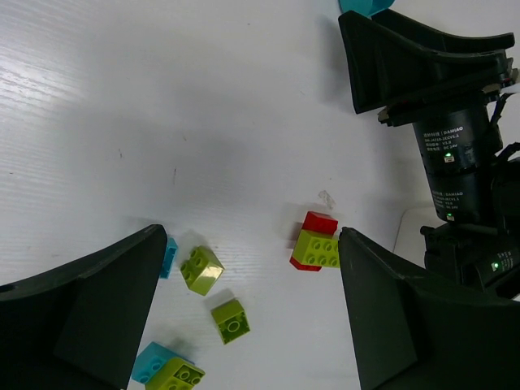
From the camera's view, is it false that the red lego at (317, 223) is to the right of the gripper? no
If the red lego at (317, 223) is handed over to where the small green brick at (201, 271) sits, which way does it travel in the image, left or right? left
